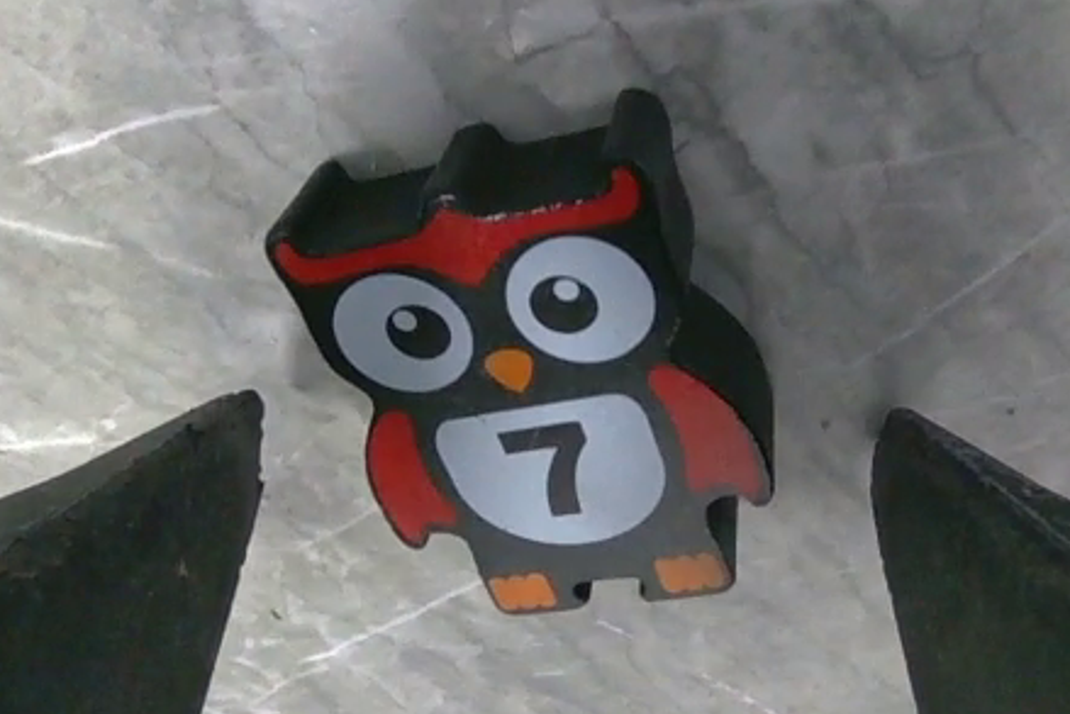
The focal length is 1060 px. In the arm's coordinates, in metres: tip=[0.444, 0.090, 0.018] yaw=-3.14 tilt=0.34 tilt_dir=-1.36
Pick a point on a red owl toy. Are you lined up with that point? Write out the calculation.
Red owl toy: pixel (556, 371)
Where the gripper would land: (566, 417)
Error right in the image ≈ 0.001 m
Error up in the image ≈ 0.018 m
Image right, in the arm's axes = (cos(yaw), sin(yaw)) = (cos(-3.14), sin(-3.14)) = (-1.000, -0.002)
Image up, in the arm's axes = (-sin(yaw), cos(yaw)) = (0.002, -1.000)
Move = error right × image right + error up × image up = 0.001 × (-1.000, -0.002) + 0.018 × (0.002, -1.000) = (-0.001, -0.018) m
Target = tip + move = (0.444, 0.090) + (-0.001, -0.018) = (0.443, 0.072) m
Distance to move = √((-0.001)² + (-0.018)²) = 0.018 m
Lined up (within 0.02 m)? 0.018 < 0.02, so yes
